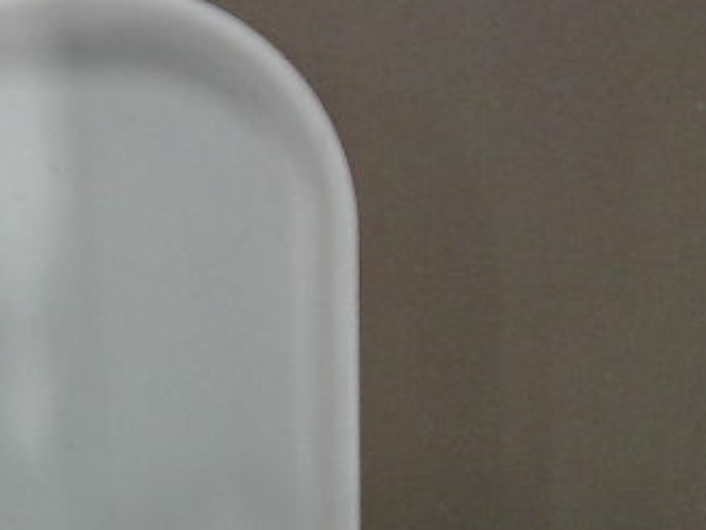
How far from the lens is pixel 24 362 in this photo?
0.15m

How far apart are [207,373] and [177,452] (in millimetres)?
14

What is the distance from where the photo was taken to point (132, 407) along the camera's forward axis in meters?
0.15

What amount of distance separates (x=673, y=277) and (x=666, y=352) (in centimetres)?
1.1

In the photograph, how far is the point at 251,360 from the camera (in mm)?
151

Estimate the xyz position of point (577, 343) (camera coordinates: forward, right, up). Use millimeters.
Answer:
(153, 33, -11)

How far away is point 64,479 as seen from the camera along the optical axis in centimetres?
15.4

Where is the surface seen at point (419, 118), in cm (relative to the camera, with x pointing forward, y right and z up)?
(14.6, 1.0, 2.2)

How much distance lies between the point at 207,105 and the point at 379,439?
5.8 centimetres

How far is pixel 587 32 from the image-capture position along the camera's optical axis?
0.471ft

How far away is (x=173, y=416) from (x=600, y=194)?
2.84 inches

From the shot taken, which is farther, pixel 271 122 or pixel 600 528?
pixel 600 528

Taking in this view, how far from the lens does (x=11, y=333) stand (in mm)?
149

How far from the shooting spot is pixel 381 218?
0.487ft

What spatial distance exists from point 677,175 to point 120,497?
97 mm

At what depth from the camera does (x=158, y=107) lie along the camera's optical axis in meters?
0.14

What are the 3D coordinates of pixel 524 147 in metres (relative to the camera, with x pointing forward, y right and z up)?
(0.147, 0.025, 0.017)

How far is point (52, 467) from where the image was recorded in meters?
0.15

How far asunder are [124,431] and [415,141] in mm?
63
